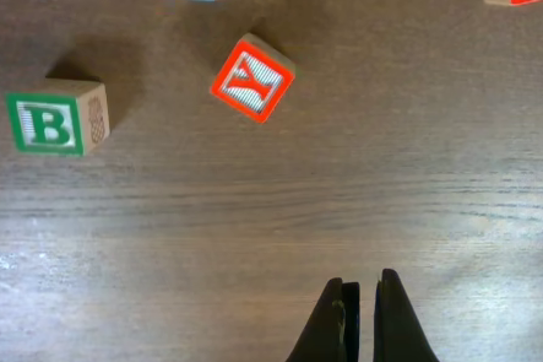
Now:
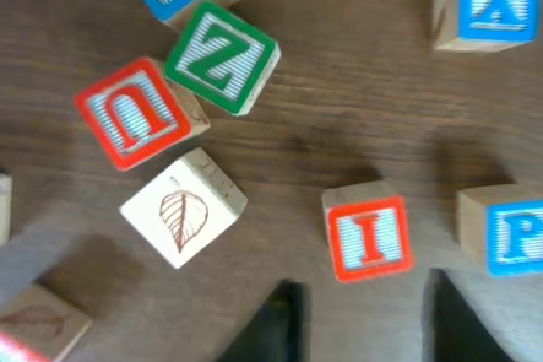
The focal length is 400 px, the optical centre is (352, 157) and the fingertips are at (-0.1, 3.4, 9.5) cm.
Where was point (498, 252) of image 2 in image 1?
out of view
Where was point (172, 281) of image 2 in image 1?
[356, 30]
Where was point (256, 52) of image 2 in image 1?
out of view
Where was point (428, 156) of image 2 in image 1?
out of view
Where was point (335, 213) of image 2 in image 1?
out of view
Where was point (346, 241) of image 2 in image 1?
out of view
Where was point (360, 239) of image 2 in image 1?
out of view
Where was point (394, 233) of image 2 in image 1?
out of view
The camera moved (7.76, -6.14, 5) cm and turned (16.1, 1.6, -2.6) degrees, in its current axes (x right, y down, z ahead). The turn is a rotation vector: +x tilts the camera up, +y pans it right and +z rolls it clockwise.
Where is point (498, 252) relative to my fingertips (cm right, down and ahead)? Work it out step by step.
Same point in image 1: out of view, so can't triangulate
Depth ≈ 16.0 cm
Right of the camera = (x − centre x) × depth ÷ focal length = (498 − 352) × 16.0 ÷ 400 = 5.8 cm
Down from the camera = (y − centre y) × depth ÷ focal length = (252 − 157) × 16.0 ÷ 400 = 3.8 cm
Offset = (right, down, depth) − fingertips = (5.8, 3.8, 16.0) − (-0.1, 3.4, 9.5) = (5.9, 0.4, 6.5) cm
Between the fingers? no
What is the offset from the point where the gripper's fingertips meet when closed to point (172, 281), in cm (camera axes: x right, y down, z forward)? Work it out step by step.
Same point in image 1: (356, 30)
Lens distortion: small
Without the rotation = (356, 30) rotated by (-16.1, -1.6, 2.6) degrees = (348, 146)
Disparity in x = 348 − 172 = 176 px
Pixels from centre = 348 − 352 = -4 px
Depth = (focal length × move right − pixels from centre × move ahead) ÷ disparity = (400 × 7.76 − (-4) × 5) ÷ 176 = (3104 − (-20)) ÷ 176 = 3124 ÷ 176 = 17.8 cm
Right of the camera = (x − centre x) × depth ÷ focal length = (172 − 352) × 17.8 ÷ 400 = -8.0 cm
Down from the camera = (y − centre y) × depth ÷ focal length = (281 − 157) × 17.8 ÷ 400 = 5.5 cm
Offset = (right, down, depth) − fingertips = (-8.0, 5.5, 17.8) − (-0.1, 3.4, 9.5) = (-7.9, 2.1, 8.3) cm
Between the fingers? no
